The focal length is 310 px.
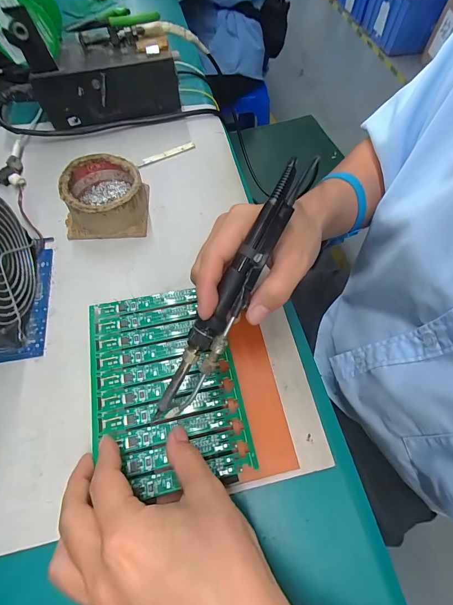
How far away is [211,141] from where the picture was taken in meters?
0.430

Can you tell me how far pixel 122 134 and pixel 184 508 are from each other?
449 millimetres

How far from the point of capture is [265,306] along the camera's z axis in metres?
0.233

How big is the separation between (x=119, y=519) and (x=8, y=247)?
0.789ft

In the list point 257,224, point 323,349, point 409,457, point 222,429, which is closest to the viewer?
point 257,224

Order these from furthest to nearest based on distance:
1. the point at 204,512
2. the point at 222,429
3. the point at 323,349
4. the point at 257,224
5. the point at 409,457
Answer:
1. the point at 323,349
2. the point at 409,457
3. the point at 222,429
4. the point at 257,224
5. the point at 204,512

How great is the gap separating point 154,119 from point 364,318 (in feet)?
1.273

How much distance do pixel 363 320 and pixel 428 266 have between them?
120 mm

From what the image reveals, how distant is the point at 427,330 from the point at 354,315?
0.110 meters

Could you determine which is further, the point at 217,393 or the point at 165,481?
the point at 217,393

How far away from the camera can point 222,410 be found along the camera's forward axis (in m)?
0.264

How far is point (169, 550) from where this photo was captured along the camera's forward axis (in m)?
0.165

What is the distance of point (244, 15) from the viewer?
0.825 metres

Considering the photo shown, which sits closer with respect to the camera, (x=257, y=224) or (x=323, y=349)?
(x=257, y=224)

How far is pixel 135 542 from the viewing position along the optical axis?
0.167 m

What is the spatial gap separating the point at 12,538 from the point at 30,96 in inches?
18.31

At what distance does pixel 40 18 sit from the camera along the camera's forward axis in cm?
32.9

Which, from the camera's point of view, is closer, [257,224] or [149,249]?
[257,224]

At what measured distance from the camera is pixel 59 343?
29.8 cm

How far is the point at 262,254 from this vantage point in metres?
0.229

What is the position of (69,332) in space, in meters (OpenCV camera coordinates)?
(-0.150, 0.028, 0.303)

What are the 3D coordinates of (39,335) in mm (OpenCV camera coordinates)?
(-175, 31, 300)

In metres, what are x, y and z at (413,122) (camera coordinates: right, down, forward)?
(0.177, -0.170, 0.288)
